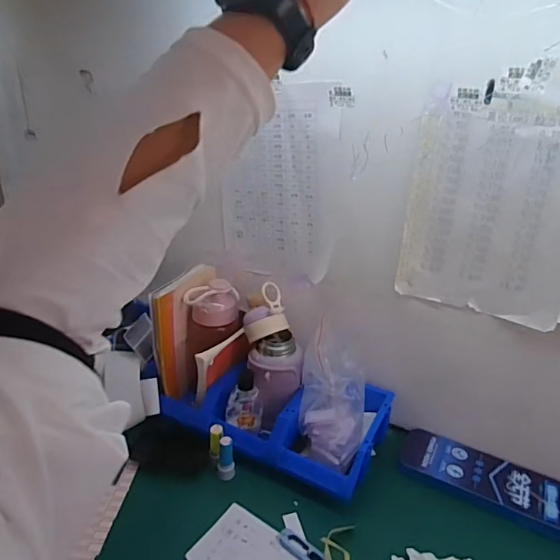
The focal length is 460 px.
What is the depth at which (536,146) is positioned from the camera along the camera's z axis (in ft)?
1.71

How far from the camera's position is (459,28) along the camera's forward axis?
1.682ft

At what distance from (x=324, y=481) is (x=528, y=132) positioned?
1.656 feet

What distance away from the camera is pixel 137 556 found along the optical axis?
545mm

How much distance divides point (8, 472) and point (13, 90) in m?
1.00

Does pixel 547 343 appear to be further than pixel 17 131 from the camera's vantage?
No

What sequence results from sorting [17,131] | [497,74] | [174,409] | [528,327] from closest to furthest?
1. [497,74]
2. [528,327]
3. [174,409]
4. [17,131]

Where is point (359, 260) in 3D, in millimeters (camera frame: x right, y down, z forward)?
(123, -31, 704)

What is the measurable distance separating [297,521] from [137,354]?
1.138ft

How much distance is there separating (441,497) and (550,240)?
0.36 meters

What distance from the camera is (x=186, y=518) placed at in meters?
0.59

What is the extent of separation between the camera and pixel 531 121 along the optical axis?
0.52 metres

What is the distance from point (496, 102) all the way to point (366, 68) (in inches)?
6.70

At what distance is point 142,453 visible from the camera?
0.68 m

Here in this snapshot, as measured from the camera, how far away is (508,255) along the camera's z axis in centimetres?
57.3

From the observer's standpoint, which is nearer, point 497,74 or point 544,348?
point 497,74

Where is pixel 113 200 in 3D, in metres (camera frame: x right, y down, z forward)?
(-0.073, -0.035, 0.203)

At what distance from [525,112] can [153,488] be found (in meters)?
0.67

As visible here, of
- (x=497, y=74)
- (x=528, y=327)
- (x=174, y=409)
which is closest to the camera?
(x=497, y=74)

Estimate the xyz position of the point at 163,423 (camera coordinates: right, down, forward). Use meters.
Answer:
(-0.177, 0.216, 0.710)

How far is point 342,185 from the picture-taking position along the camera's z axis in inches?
26.30

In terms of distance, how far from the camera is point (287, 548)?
0.56m

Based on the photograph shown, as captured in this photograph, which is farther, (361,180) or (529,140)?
(361,180)
